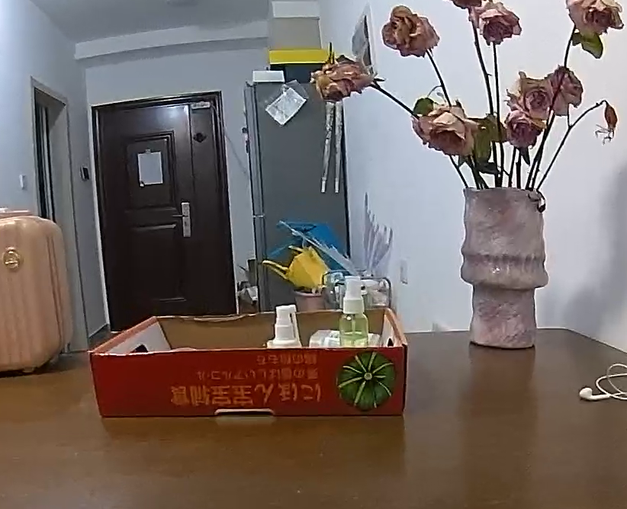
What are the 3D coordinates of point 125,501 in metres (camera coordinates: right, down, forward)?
(-0.139, 0.180, 0.374)

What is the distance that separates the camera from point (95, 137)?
4.90 meters

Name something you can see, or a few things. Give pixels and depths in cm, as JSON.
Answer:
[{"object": "counter", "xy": [245, 480], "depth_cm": 40.8}, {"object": "vase", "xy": [505, 267], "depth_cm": 80.7}, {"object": "box", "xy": [249, 385], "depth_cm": 54.9}]

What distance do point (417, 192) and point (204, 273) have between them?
3.37 meters

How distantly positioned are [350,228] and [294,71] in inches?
42.36

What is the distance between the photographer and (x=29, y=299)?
75.4 cm

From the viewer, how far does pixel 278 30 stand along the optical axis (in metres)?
3.96

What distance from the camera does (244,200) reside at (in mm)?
5094

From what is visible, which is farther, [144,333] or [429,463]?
[144,333]

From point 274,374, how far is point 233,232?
4.62 meters

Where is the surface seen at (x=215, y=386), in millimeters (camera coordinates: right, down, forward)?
(-98, 132, 552)

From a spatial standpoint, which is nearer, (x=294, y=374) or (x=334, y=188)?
(x=294, y=374)

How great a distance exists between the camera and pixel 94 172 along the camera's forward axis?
4891 millimetres

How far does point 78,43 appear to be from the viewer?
4546 mm

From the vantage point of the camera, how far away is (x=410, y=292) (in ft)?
7.06

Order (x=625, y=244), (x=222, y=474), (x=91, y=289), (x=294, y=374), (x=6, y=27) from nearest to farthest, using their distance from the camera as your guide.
(x=222, y=474)
(x=294, y=374)
(x=625, y=244)
(x=6, y=27)
(x=91, y=289)

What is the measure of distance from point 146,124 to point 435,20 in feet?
12.58

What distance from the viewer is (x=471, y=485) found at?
389 millimetres
